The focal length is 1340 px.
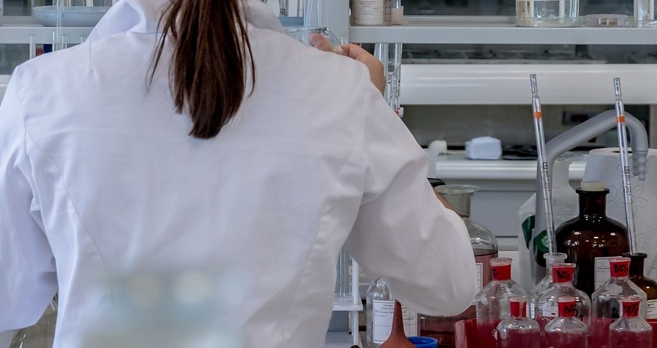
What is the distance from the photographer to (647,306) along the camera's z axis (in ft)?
7.01

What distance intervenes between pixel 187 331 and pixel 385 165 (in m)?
1.36

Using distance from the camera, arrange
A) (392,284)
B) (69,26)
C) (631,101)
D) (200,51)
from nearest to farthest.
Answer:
(200,51) → (392,284) → (69,26) → (631,101)

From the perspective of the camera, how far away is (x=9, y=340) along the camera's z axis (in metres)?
2.39

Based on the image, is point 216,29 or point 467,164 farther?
point 467,164

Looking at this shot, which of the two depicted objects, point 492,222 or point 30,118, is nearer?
point 30,118

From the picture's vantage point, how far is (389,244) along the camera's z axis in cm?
169

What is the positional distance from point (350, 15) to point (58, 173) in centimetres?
91

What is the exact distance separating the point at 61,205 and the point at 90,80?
0.48 feet

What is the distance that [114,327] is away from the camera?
260mm

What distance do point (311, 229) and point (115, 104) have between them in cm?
27

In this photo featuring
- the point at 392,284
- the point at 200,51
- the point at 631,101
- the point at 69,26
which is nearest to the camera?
the point at 200,51

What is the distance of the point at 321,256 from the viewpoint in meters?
1.57

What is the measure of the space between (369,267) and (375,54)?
0.98 m

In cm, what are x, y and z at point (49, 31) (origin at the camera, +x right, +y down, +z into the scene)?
(-47, -24, 229)

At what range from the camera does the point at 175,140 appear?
4.96 feet

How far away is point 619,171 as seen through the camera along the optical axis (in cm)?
248

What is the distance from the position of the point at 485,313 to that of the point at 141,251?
0.81 meters

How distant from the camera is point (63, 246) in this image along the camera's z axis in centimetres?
156

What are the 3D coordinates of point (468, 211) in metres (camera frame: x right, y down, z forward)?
(0.26, 0.07, 2.43)

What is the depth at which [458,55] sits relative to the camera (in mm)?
4333

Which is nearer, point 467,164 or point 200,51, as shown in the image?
point 200,51

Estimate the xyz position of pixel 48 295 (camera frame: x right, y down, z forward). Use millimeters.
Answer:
(-356, 155, 1734)
